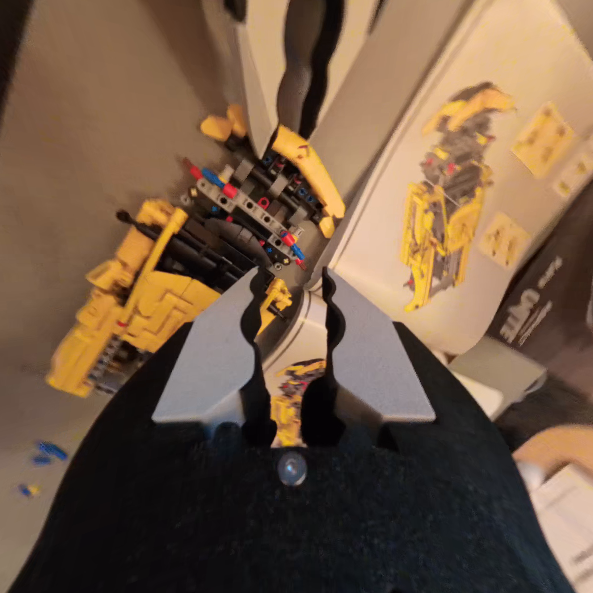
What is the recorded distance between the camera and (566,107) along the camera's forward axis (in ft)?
0.679

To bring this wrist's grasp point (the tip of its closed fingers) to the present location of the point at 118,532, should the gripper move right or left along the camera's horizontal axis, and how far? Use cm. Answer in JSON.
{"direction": "left", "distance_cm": 2.9}

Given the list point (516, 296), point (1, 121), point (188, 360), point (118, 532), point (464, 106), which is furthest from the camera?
point (516, 296)

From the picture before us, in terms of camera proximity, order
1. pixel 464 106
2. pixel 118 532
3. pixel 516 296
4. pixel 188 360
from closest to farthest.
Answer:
pixel 118 532 → pixel 188 360 → pixel 464 106 → pixel 516 296

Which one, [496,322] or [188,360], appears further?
[496,322]

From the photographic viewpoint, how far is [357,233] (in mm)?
205

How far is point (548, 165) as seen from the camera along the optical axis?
225 millimetres

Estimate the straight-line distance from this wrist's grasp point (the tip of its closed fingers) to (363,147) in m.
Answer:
0.125

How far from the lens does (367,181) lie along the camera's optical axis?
20.2 cm

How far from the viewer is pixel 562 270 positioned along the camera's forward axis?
0.798 ft

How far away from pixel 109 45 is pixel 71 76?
3.0cm

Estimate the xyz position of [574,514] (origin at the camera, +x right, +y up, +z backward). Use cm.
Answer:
(19.4, -15.2, -17.4)

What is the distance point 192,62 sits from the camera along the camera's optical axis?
0.525 feet

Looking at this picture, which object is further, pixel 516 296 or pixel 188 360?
pixel 516 296

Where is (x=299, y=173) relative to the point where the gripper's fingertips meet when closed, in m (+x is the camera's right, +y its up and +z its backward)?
(0.003, 0.071, -0.023)

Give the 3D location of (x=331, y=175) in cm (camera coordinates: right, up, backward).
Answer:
(2.8, 9.8, -20.3)

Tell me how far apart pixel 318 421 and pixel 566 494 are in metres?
0.212

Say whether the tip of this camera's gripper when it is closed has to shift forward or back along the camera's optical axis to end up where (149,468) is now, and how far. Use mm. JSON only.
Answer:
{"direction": "back", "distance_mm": 100}

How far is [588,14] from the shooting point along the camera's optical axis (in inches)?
7.21

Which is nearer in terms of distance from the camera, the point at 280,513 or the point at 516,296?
the point at 280,513

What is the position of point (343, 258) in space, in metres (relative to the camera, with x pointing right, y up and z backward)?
(0.039, 0.031, -0.206)

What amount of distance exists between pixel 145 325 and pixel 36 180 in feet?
0.425

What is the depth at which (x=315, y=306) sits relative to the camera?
0.226m

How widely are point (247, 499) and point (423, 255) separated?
0.231 m

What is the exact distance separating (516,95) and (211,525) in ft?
1.031

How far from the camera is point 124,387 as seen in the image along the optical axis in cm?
7.0

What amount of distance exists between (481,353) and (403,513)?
352 mm
